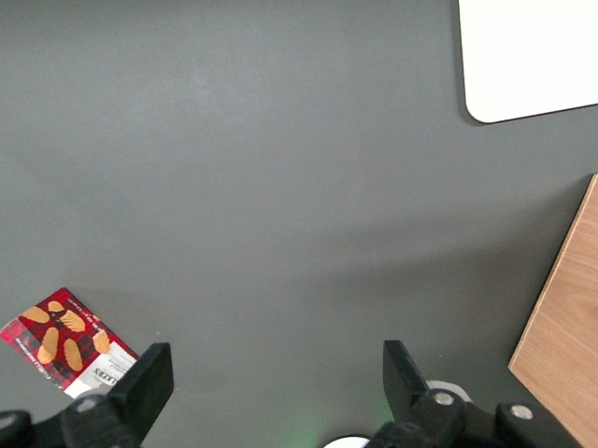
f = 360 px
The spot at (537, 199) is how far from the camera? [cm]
Roughly 56.1 cm.

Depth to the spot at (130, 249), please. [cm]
Looks like 58.1 cm.

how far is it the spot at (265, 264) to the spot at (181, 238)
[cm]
It's about 14.0 cm.

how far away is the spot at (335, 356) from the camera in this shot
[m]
0.627 m or so.

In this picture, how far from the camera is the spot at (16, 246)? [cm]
58.0 cm from the camera.

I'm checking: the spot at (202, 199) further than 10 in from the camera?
Yep.

